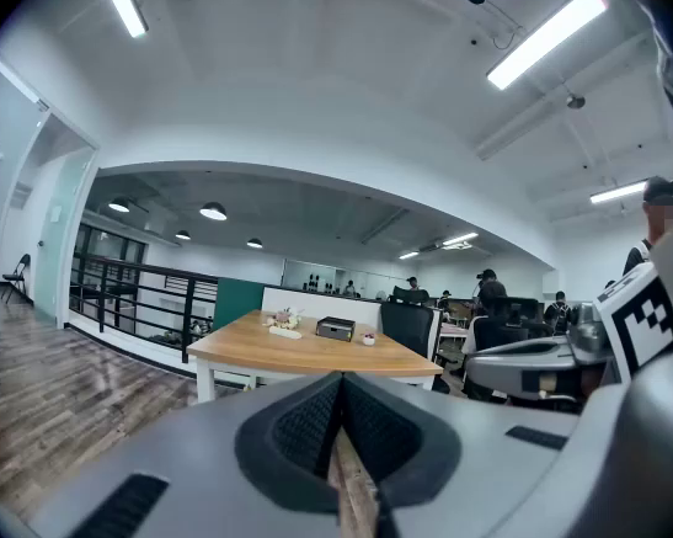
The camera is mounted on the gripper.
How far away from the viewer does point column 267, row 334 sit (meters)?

The depth is 0.859 meters.

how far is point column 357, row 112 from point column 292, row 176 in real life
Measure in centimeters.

About 123.3 centimeters.

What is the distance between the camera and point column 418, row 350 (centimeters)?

That's 150.9 centimeters.

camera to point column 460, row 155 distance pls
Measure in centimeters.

I'd estimate 223.4 centimeters.

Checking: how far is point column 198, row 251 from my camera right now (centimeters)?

It's roughly 496.0 centimeters from the lens.

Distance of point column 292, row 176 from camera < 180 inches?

yes

